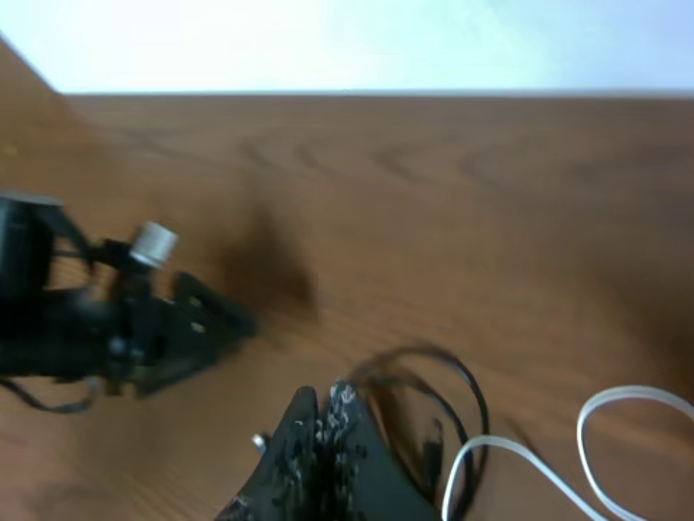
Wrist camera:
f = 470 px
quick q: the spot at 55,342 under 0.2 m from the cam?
No.
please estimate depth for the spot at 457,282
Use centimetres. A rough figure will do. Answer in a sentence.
The spot at 457,282 appears at a camera distance of 45 cm.
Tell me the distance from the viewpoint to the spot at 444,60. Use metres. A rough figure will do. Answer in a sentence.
In this image, the depth of the spot at 444,60 is roughly 0.52 m.
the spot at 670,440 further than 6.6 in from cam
Yes.
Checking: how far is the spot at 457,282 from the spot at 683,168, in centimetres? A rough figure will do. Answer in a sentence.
The distance from the spot at 457,282 to the spot at 683,168 is 22 cm.
